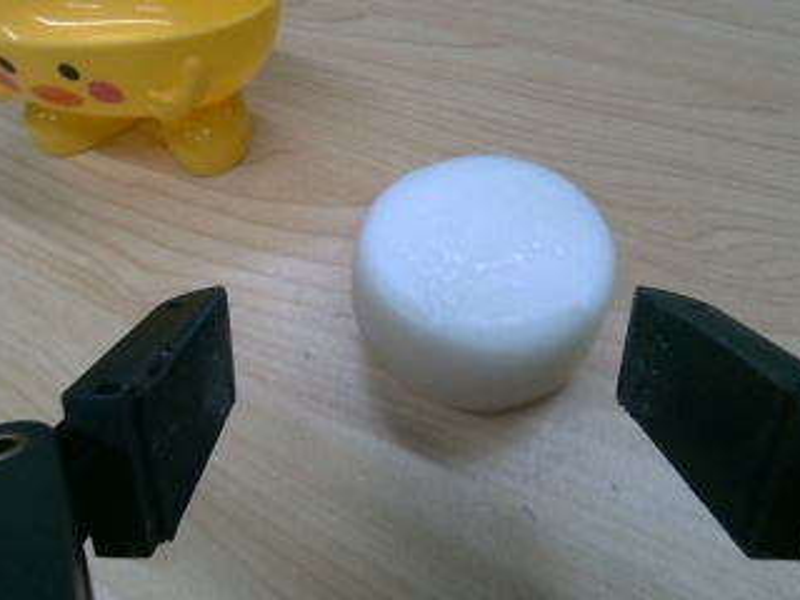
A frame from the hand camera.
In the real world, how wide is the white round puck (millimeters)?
60 millimetres

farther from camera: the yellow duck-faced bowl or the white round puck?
the yellow duck-faced bowl

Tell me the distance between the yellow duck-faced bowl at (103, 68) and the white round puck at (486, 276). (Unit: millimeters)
124 millimetres

